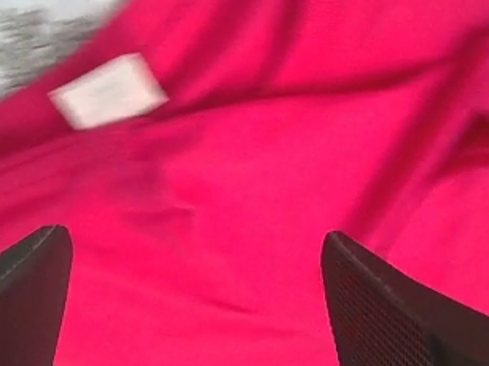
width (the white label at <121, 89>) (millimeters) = 18
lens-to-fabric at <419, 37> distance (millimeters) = 217
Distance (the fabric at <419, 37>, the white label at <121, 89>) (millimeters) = 105
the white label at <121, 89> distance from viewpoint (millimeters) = 201
